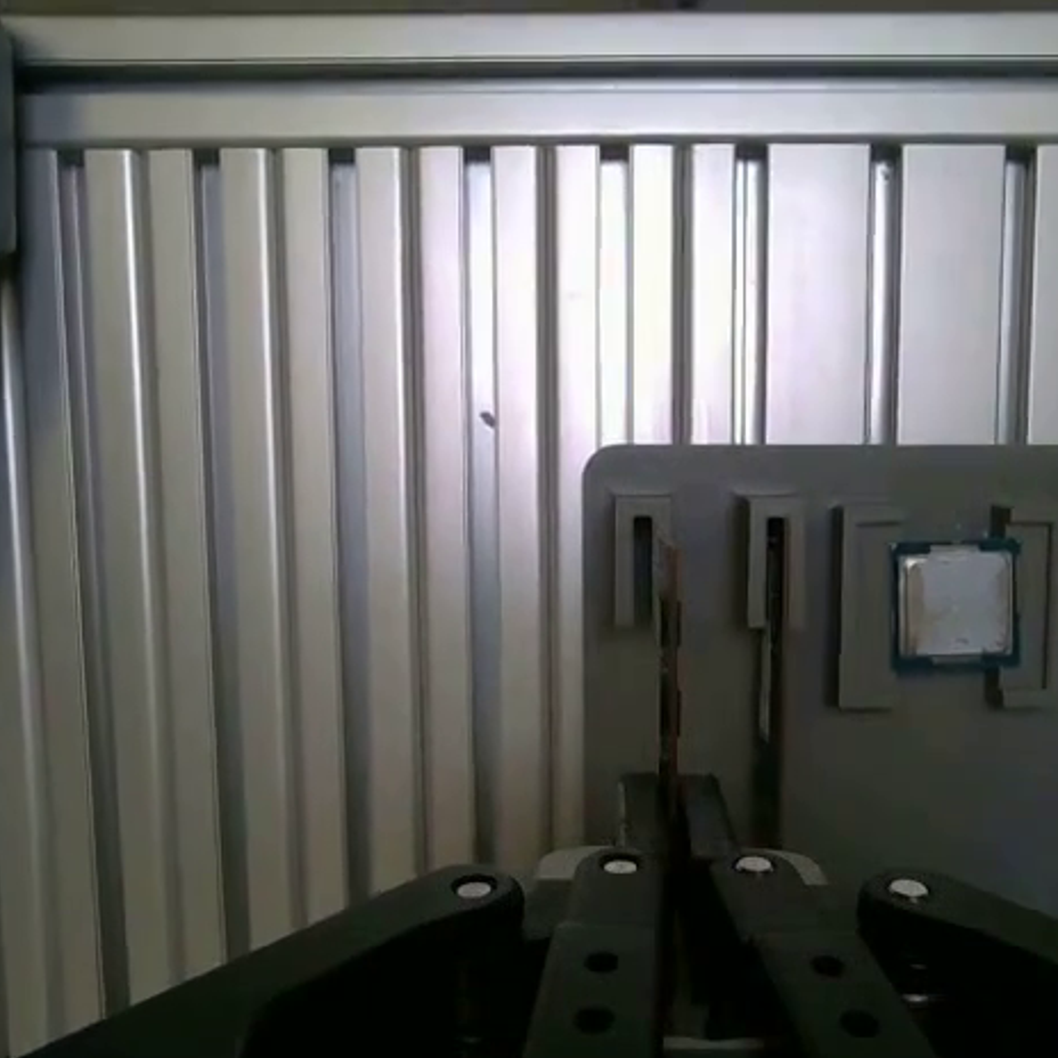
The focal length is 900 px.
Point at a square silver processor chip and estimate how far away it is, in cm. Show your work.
Location: (956, 589)
Edges: (897, 604), (1013, 604)
Size in the image = 1013 - 897 = 116 px
Physical size ≈ 3.3 cm
Depth = focal length * physical size / size in the image = 900 * 3.3 / 116 = 25.6 cm
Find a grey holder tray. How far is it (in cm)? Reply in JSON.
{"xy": [988, 778], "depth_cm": 26.8}
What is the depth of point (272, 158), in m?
0.261
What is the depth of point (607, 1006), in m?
0.081
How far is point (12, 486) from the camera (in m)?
0.269
